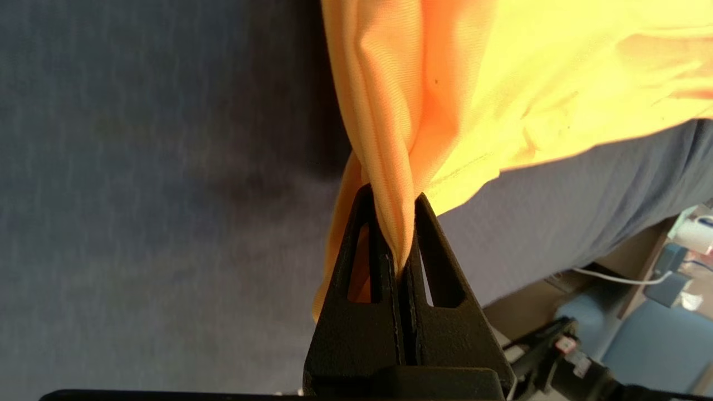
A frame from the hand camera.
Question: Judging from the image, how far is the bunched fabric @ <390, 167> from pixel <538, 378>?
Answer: 67.3 centimetres

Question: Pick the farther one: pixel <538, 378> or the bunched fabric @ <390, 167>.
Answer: pixel <538, 378>

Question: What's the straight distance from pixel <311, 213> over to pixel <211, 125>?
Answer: 4.9 centimetres

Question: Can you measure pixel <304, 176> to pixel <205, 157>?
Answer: 3.4 centimetres

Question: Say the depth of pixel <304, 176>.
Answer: 12.6 centimetres

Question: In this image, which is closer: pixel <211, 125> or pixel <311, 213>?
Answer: pixel <211, 125>

